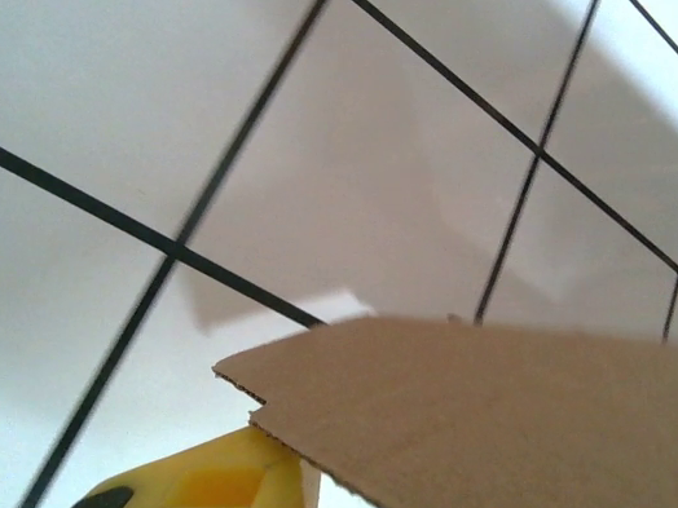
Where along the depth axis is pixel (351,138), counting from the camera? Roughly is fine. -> 6 in
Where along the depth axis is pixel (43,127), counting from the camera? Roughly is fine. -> 5 in
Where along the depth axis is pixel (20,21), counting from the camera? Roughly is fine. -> 5 in
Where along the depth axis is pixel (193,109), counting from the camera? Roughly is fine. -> 6 in
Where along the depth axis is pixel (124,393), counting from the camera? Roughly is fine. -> 5 in
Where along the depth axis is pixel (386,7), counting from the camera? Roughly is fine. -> 7 in
